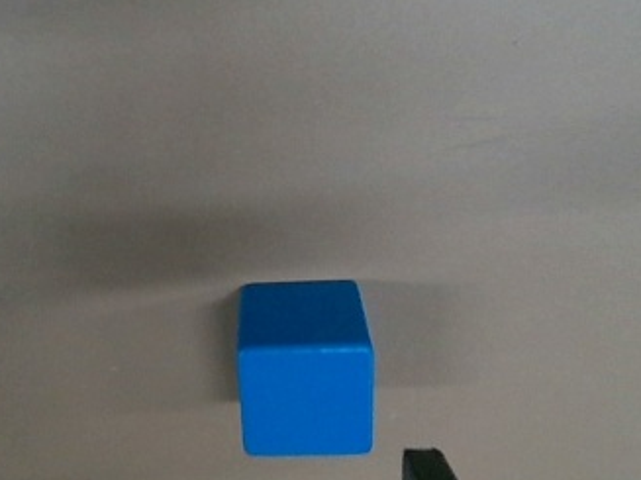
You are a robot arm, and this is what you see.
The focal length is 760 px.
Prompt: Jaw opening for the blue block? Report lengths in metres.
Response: 0.050 m

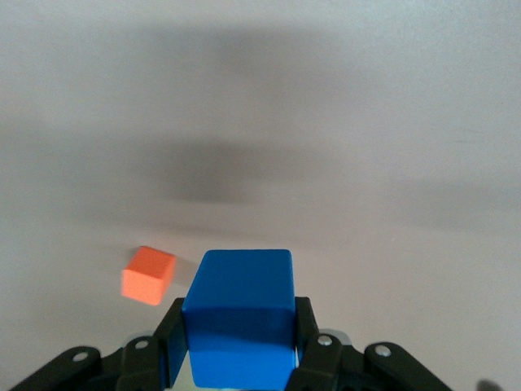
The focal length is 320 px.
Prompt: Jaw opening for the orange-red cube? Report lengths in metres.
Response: 0.061 m

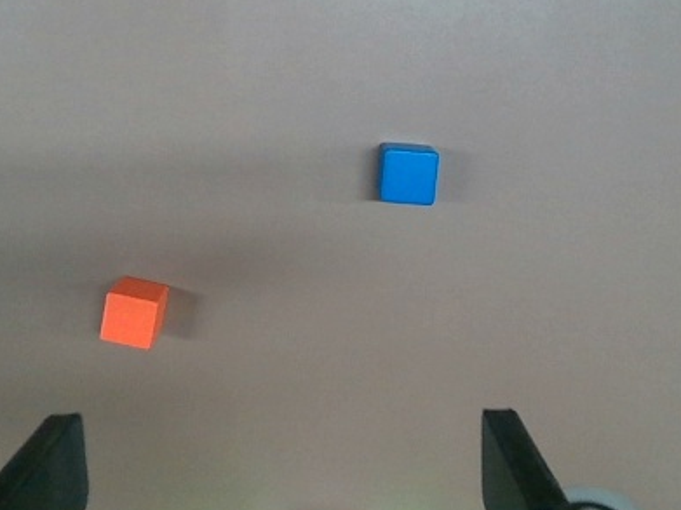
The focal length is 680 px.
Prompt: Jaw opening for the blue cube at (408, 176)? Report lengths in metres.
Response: 0.054 m

